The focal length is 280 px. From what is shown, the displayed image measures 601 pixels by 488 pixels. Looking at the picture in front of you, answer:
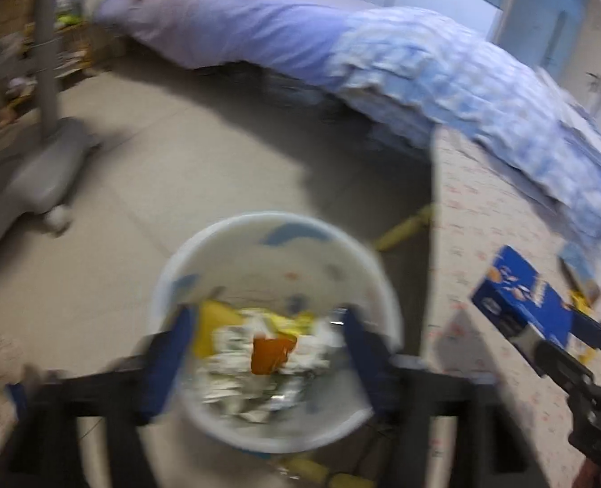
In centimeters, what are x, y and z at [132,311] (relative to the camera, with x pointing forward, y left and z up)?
(43.8, 31.3, -13.1)

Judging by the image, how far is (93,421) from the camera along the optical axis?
0.304 meters

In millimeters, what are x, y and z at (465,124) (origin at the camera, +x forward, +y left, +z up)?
(384, -292, 202)

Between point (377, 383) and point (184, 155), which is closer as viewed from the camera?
point (377, 383)

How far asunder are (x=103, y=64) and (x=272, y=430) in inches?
68.37

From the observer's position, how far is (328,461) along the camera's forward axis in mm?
374

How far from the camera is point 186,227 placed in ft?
1.844

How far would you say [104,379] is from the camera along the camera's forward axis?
0.060 metres

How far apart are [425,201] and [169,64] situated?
1.252 meters

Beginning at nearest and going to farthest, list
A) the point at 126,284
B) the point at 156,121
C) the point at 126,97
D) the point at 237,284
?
1. the point at 237,284
2. the point at 126,284
3. the point at 156,121
4. the point at 126,97

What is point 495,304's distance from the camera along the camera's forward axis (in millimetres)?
147

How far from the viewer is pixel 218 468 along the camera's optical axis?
330mm

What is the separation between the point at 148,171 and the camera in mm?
623

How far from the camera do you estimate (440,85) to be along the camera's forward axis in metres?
0.373

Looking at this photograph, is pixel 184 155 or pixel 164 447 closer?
pixel 164 447

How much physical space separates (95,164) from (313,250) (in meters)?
0.720

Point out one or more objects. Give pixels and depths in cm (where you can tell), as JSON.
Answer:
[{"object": "orange wrapper", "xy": [271, 354]}, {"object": "white bin", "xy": [385, 298], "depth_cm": 21.9}]

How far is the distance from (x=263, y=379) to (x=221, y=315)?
0.076 metres
